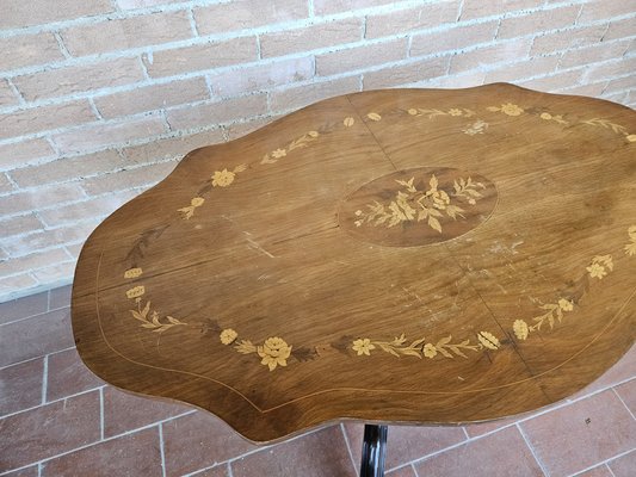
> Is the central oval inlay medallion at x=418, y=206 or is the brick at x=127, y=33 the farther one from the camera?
The brick.
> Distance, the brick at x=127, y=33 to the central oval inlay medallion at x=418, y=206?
Roughly 0.67 m.
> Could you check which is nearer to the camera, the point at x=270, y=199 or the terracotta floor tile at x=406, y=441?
The point at x=270, y=199.
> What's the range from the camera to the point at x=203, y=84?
Roughly 1.44 m.
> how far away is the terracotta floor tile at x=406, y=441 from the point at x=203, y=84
Roughly 0.87 m.
